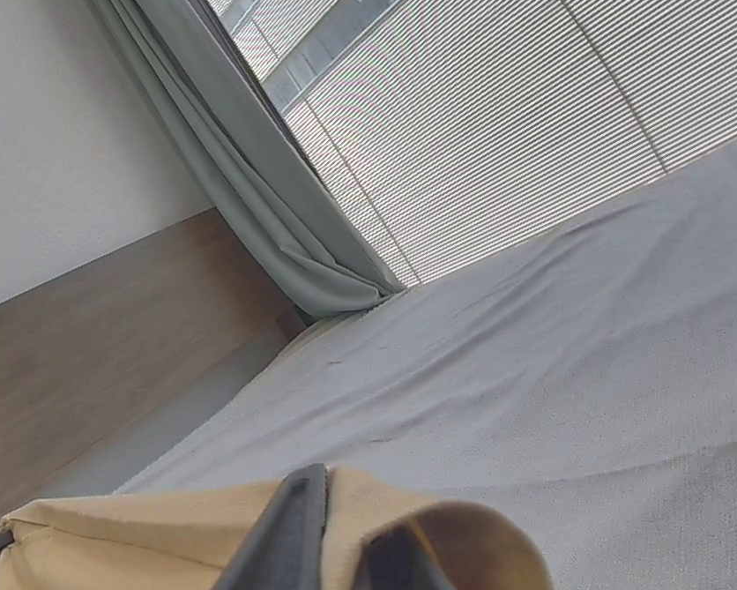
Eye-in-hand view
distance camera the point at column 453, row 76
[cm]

97.3

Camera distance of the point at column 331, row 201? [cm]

118.4

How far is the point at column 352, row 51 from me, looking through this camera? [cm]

107.1

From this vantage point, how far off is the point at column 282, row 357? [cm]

120.2

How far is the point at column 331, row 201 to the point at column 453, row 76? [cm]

44.5

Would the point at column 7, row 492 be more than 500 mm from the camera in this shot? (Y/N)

Y

